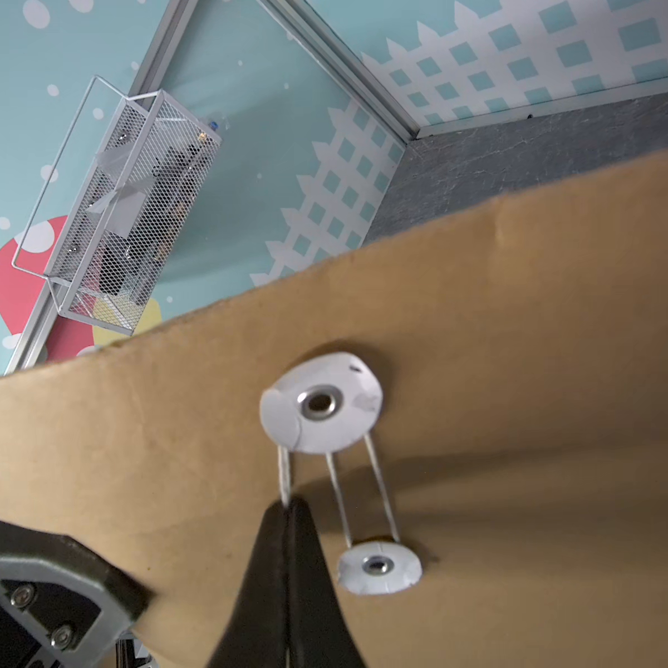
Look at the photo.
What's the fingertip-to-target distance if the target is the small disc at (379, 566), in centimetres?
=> 2.7cm
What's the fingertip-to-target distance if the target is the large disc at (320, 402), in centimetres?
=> 4.1cm
